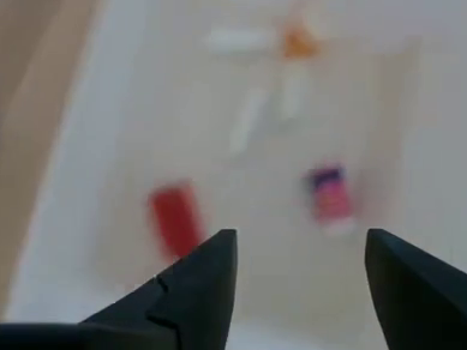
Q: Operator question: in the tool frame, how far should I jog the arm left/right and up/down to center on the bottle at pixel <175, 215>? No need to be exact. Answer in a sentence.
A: To center the bottle at pixel <175, 215> on the tool axis, the gripper moves 93 mm left and 121 mm down.
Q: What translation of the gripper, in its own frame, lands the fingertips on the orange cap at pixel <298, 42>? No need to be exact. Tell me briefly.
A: About 46 mm right, 49 mm up and 433 mm forward.
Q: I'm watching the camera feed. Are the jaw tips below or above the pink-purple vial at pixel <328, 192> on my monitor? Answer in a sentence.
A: In the picture, the jaw tips are below the pink-purple vial at pixel <328, 192>.
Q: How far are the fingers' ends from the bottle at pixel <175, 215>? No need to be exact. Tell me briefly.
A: About 313 mm from the bottle at pixel <175, 215>.
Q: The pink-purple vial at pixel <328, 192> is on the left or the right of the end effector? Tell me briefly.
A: Right, as far as I can tell.
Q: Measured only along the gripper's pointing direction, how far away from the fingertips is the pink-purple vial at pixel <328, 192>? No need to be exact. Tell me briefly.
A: 348 mm forward.
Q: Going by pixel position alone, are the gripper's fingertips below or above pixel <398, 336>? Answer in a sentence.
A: In the 2D image, the gripper's fingertips are above pixel <398, 336>.
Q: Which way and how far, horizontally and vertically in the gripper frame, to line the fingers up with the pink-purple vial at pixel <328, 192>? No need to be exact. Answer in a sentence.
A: In the gripper's own frame, pointing the fingers straight at the pink-purple vial at pixel <328, 192> calls for a shift of 81 mm right and 126 mm down.
